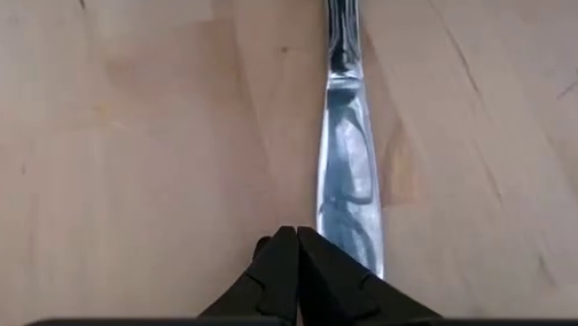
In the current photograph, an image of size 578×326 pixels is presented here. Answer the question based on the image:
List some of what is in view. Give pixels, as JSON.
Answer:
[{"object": "blade", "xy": [364, 254]}]

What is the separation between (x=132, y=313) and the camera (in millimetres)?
92

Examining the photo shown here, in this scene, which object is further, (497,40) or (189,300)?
(497,40)

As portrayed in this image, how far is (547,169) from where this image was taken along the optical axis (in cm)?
11.4

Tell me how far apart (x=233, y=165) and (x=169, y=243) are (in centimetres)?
2.8

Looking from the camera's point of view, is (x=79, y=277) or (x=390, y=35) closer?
(x=79, y=277)

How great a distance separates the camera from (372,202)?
10.6 centimetres

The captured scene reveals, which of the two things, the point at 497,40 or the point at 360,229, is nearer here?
the point at 360,229

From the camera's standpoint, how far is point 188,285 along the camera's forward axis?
0.095m

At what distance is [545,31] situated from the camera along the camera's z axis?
12.8 centimetres

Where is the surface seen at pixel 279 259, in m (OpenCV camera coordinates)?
(-0.002, 0.021, 0.081)

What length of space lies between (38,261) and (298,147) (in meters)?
0.078

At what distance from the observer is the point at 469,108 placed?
11.7 centimetres

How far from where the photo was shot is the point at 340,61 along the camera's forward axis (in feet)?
0.387

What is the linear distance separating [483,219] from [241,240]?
0.225 feet

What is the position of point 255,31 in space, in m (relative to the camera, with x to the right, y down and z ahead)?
(-0.011, -0.041, 0.118)

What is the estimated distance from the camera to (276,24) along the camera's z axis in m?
0.119

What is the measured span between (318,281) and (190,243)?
1.57 inches
